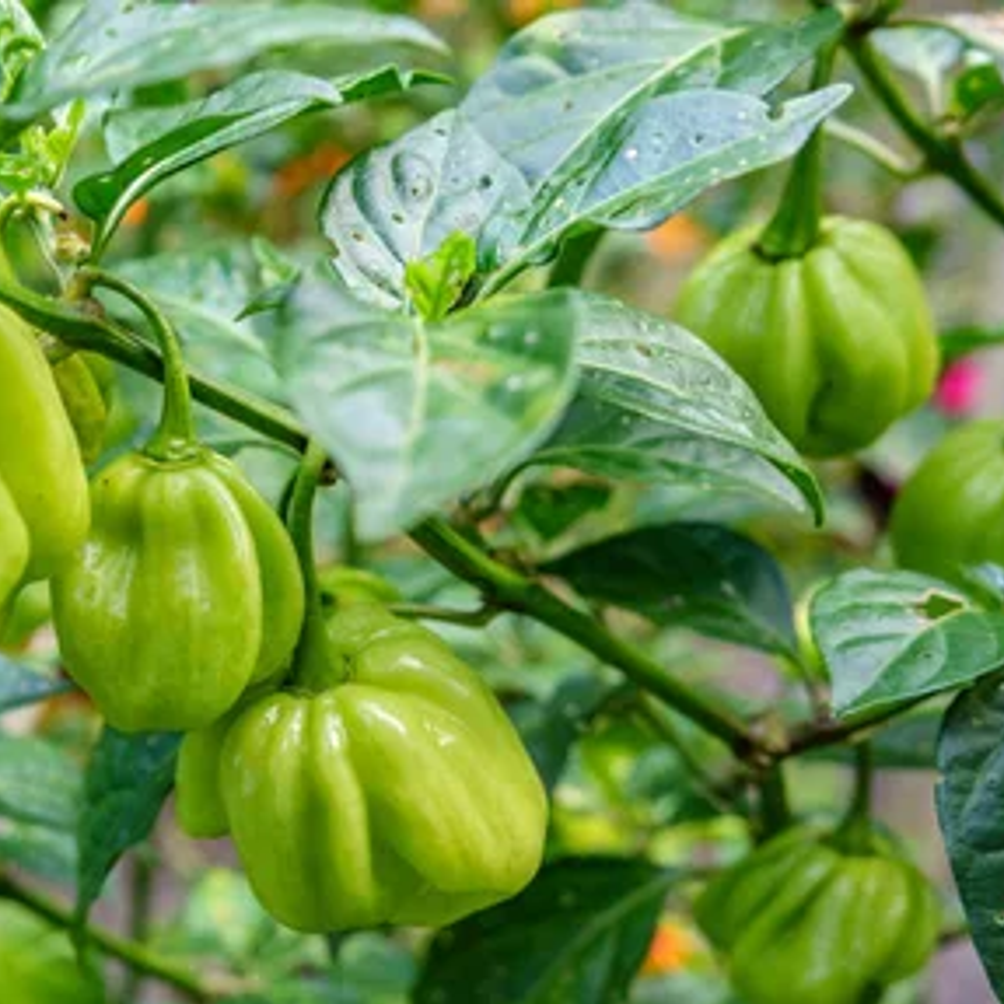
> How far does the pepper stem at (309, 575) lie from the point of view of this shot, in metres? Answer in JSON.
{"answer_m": 0.37}
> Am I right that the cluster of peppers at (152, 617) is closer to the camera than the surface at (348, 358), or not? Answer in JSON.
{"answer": false}
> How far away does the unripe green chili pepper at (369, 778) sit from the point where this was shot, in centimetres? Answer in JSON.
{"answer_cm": 37}
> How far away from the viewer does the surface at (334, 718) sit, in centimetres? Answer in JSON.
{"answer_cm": 37}
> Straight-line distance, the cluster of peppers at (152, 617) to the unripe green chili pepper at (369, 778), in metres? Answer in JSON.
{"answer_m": 0.04}
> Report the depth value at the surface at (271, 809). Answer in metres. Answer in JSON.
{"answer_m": 0.37}
